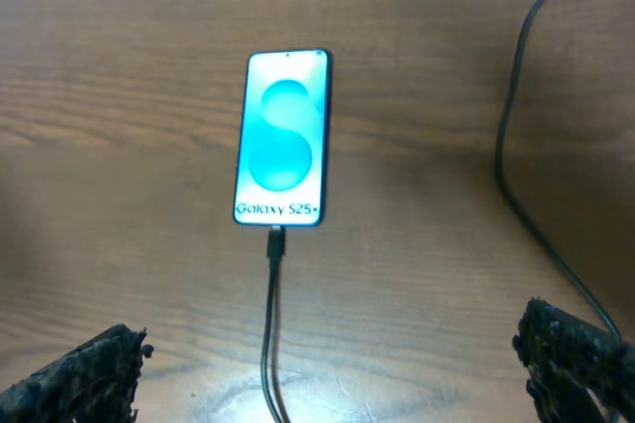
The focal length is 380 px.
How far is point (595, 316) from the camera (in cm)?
27.0
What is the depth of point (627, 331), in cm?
26.5
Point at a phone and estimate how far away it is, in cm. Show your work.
Location: (279, 192)
Endpoints: (241, 134), (327, 139)
Apparent size = √((327 − 241)² + (139 − 134)²) = 86 px
Real size ≈ 7.5 cm
Depth = focal length × real size ÷ apparent size = 380 × 7.5 ÷ 86 = 33.1 cm
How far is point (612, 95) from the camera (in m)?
0.301
